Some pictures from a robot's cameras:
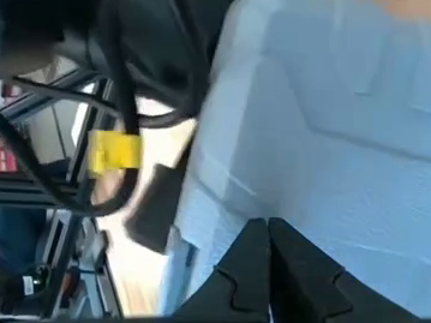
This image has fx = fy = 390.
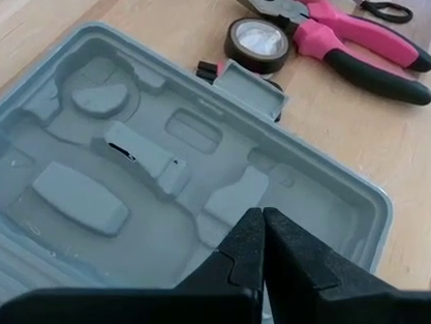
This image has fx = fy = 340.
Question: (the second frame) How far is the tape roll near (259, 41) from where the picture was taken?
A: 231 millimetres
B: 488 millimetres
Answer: A

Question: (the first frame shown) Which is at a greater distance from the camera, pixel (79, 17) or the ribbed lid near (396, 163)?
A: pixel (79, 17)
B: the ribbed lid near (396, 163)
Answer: A

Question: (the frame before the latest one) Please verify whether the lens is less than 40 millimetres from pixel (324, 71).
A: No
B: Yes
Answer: A

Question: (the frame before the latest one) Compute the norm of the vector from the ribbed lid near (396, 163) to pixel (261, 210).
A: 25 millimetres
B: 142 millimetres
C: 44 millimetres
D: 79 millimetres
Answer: C

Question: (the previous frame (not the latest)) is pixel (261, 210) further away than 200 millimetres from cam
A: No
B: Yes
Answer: A

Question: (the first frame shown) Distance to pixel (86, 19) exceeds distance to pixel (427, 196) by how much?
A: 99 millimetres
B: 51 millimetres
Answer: B

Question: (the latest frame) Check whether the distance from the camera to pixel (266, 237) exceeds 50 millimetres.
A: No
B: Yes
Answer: B

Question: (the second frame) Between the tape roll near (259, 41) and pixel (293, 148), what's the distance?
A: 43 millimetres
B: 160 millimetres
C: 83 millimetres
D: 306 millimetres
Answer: C

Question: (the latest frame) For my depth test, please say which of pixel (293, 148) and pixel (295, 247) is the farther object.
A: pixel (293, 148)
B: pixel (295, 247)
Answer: A

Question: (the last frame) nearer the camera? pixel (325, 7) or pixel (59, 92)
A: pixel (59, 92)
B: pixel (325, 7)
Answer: A

